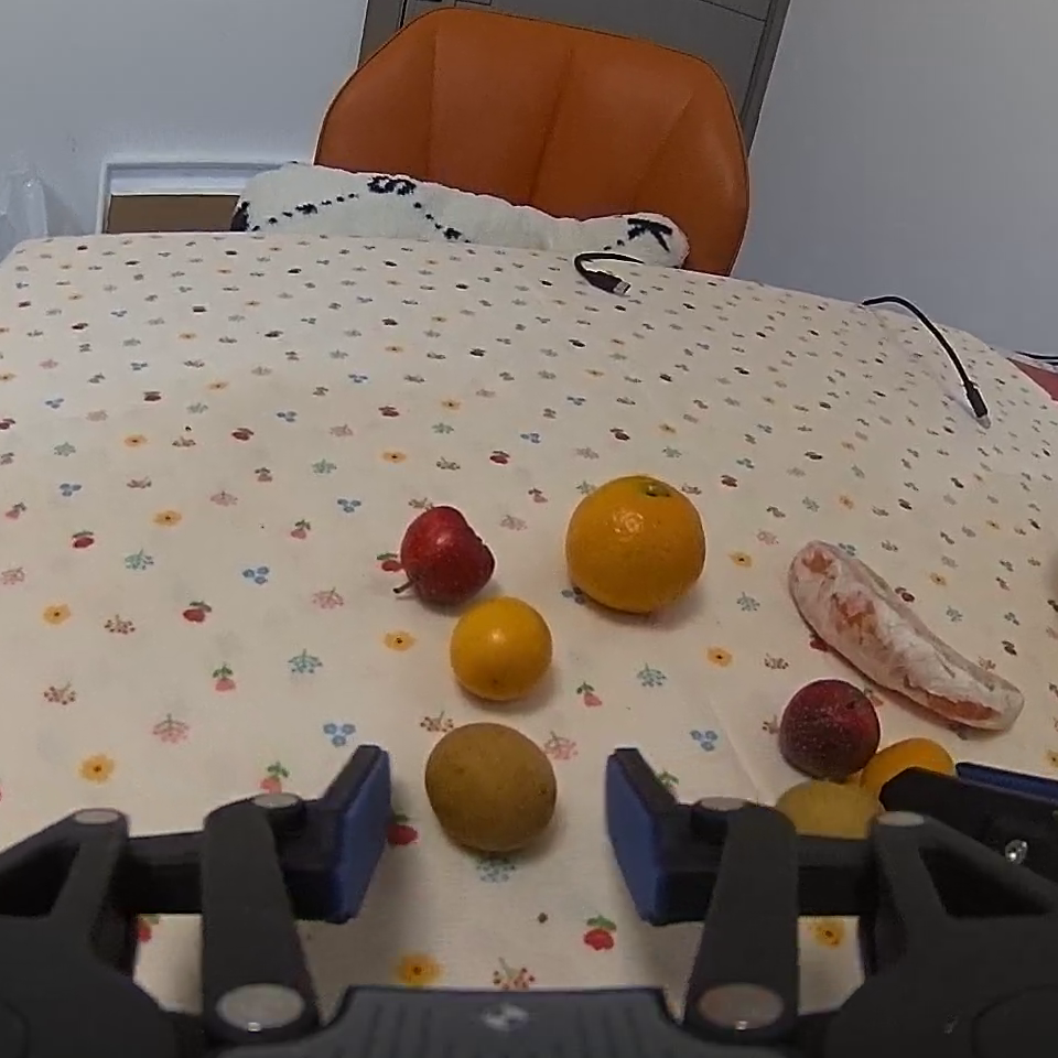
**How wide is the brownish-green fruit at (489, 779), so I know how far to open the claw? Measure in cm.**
2.5 centimetres

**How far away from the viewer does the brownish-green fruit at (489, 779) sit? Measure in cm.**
15.3 centimetres

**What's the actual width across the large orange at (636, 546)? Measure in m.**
0.039 metres

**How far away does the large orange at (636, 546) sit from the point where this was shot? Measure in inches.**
8.5 inches

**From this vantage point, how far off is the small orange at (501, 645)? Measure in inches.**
7.4 inches

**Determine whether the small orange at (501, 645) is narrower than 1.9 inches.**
yes

